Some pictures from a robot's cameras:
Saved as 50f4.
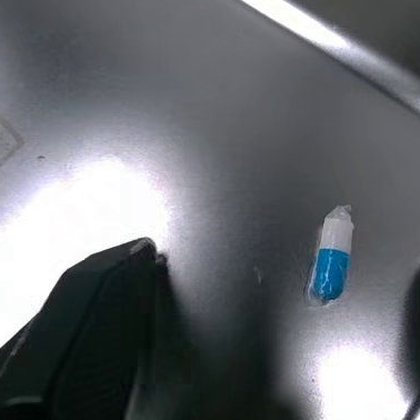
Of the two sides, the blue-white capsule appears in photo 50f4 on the right.
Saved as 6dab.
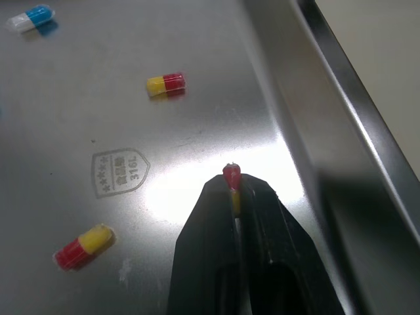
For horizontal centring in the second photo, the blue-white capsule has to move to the right.
